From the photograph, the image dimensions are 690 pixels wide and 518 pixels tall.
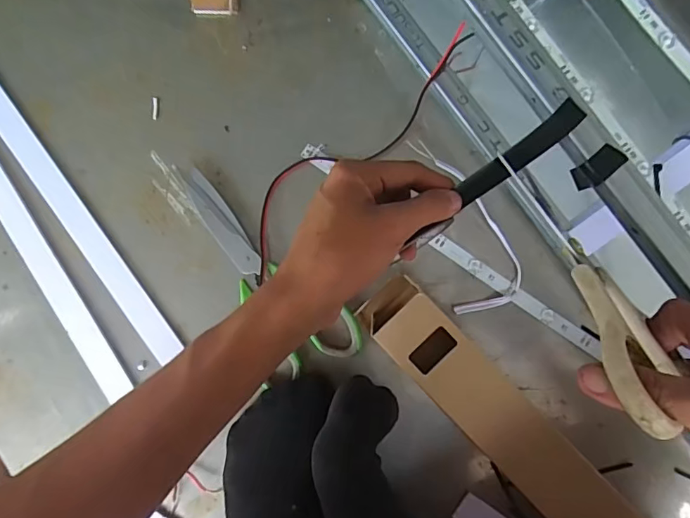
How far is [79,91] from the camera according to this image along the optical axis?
0.46m

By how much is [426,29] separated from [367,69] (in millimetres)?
61

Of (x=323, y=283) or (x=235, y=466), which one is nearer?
(x=323, y=283)

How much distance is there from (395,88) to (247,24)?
0.15 m

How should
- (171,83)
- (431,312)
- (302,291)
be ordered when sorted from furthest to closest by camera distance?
1. (171,83)
2. (431,312)
3. (302,291)

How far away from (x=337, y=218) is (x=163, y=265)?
24.8 centimetres

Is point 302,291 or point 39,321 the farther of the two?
point 39,321

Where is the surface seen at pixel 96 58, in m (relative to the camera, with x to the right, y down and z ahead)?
(-0.232, -0.187, 0.462)

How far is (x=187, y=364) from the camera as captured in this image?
0.827 feet

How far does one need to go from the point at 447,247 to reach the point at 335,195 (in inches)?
7.60

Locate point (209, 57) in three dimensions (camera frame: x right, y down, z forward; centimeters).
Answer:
(-12.6, -18.7, 46.0)

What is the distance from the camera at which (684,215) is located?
405 mm

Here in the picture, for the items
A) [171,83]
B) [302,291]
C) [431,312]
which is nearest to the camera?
[302,291]

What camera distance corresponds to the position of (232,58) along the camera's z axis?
1.507 ft

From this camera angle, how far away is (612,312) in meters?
0.24

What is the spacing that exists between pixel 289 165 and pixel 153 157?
0.417 ft

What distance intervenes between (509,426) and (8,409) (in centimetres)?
45.0

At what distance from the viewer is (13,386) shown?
459mm

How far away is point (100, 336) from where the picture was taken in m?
0.45

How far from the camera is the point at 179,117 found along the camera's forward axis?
460 millimetres

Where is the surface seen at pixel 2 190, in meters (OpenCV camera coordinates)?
(-0.316, -0.063, 0.457)

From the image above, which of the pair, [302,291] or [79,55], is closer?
[302,291]

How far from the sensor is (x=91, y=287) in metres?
0.45
